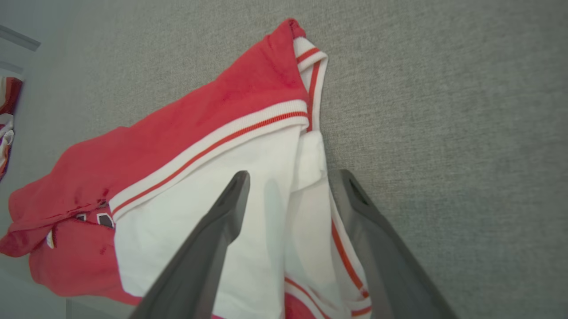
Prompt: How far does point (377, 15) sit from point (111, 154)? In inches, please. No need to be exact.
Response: approx. 9 inches

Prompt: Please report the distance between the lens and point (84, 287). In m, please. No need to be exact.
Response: approx. 0.20 metres

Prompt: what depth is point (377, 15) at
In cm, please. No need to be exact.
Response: approx. 13 centimetres

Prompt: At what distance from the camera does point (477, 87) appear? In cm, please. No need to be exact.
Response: approx. 10 centimetres

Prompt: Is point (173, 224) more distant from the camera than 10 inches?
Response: nope

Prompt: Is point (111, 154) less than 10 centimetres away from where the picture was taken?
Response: nope

